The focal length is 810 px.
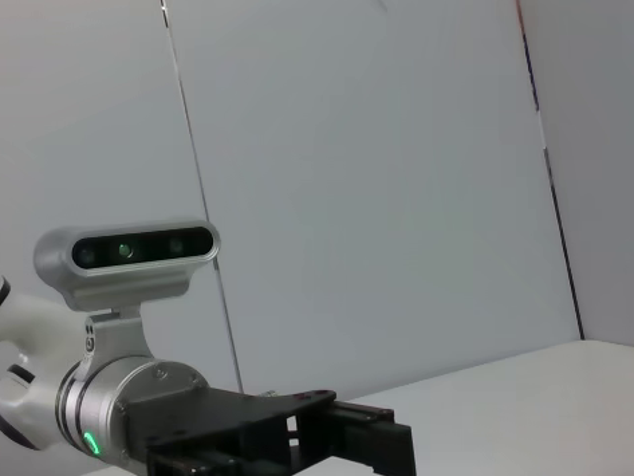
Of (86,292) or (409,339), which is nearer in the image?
(86,292)

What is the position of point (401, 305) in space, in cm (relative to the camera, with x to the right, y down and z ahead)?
(9.5, 7.5, 91.6)

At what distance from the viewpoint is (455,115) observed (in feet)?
3.046

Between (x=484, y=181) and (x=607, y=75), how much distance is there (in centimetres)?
18.0

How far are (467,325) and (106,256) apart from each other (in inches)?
23.99

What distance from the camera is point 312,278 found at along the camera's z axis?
0.893m

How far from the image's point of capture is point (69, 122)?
83.6 cm

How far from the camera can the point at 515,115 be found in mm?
946

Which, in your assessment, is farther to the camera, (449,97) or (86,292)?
(449,97)

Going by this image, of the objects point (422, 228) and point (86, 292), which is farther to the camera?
point (422, 228)

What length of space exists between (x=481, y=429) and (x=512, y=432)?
0.103ft

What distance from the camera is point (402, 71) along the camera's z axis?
91.4cm

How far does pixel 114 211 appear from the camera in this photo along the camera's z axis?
84.5 centimetres

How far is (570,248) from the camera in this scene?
3.116 feet

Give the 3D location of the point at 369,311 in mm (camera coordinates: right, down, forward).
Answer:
(58, 82, 908)

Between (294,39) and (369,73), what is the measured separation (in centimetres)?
9.2

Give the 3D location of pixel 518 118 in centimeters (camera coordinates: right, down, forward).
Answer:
(23.4, -13.9, 94.6)

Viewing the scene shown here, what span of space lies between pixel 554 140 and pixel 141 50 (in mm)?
474

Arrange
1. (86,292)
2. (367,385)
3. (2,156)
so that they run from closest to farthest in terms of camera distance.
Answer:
(86,292) < (2,156) < (367,385)

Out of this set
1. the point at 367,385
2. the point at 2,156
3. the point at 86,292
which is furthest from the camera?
the point at 367,385

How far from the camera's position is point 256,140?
2.880 feet

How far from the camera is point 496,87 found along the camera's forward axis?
37.00 inches

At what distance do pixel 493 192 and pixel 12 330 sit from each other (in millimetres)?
620
